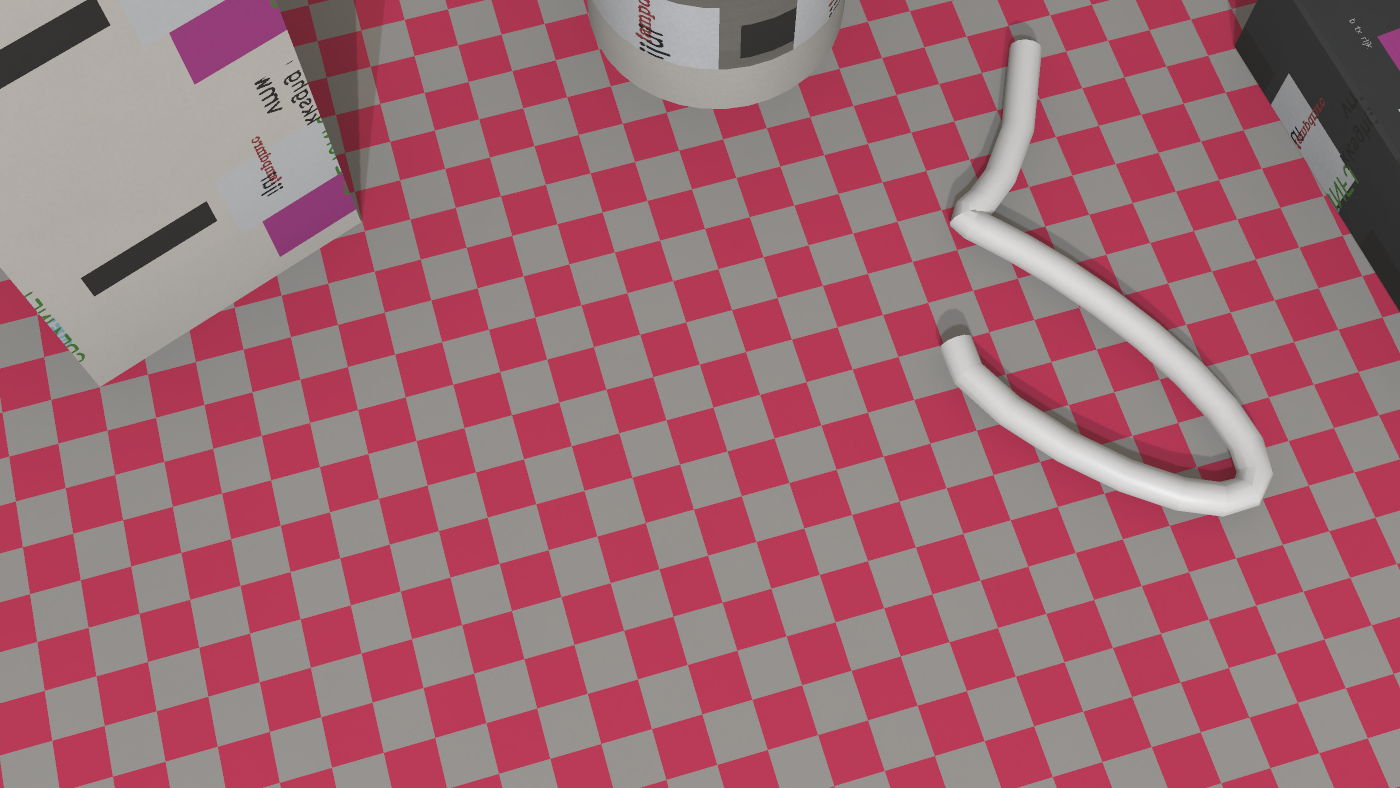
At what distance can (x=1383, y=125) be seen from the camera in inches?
12.89

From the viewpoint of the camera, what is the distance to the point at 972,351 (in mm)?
334

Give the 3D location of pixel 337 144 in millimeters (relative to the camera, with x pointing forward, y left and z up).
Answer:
(359, 75, 51)

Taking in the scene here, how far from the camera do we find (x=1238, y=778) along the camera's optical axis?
1.015 feet

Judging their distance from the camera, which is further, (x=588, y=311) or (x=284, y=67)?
(x=588, y=311)

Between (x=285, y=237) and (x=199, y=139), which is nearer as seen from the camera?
(x=199, y=139)

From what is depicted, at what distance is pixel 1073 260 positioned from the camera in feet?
1.144

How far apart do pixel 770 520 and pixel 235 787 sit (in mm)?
108

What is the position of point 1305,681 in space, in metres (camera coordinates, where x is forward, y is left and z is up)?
(0.316, -0.110, -0.052)

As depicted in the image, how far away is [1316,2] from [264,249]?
209mm

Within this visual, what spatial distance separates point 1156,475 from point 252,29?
7.05 inches

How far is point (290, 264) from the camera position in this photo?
34.7cm

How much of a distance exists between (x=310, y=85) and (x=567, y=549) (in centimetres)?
11.6

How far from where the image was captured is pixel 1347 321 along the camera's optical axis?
343 millimetres

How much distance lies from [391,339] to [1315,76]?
18.8cm

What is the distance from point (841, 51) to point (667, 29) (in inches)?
1.82

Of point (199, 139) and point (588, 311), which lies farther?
point (588, 311)

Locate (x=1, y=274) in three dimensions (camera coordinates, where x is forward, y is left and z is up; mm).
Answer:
(348, 139, 24)

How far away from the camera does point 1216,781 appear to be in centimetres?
30.9

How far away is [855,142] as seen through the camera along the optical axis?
14.13 inches

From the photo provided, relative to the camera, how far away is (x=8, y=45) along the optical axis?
0.825 ft
